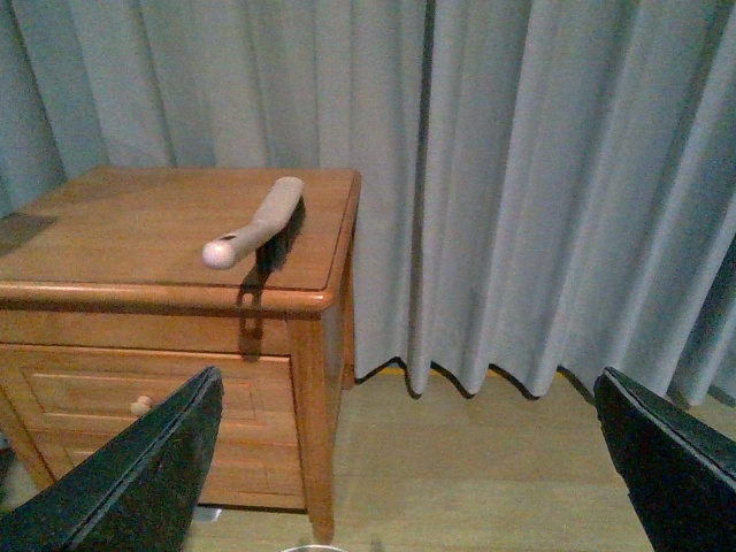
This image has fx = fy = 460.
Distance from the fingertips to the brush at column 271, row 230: 378 millimetres.
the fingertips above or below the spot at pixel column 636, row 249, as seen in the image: Below.
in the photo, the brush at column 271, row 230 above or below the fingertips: Above.
